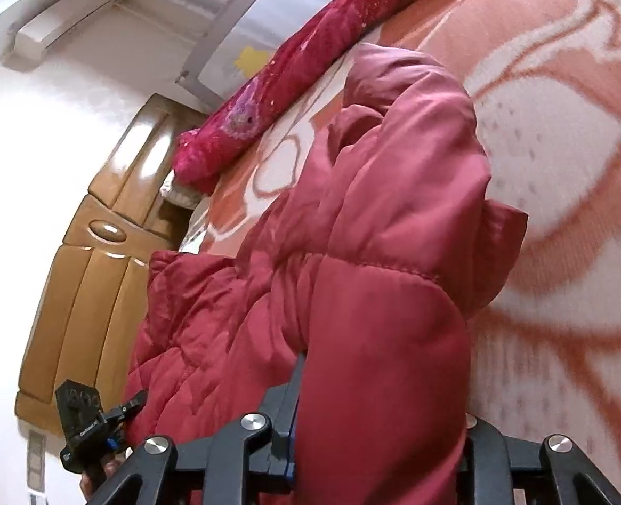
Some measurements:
Estimate how far the spot at (161, 138) lies from the wooden wardrobe @ (98, 250) in the physical scene.
=> About 2.3 feet
Can you tell me which is farther away, the wooden wardrobe @ (98, 250) or the spot at (176, 64)?
=> The spot at (176, 64)
From this vantage point, how far off is the spot at (172, 40)?
=> About 5.9 feet
For this image, determine the depth of the spot at (450, 116).
=> About 0.4 feet
Of the two, the spot at (164, 29) and the spot at (470, 453), which one is farther back?
=> The spot at (164, 29)
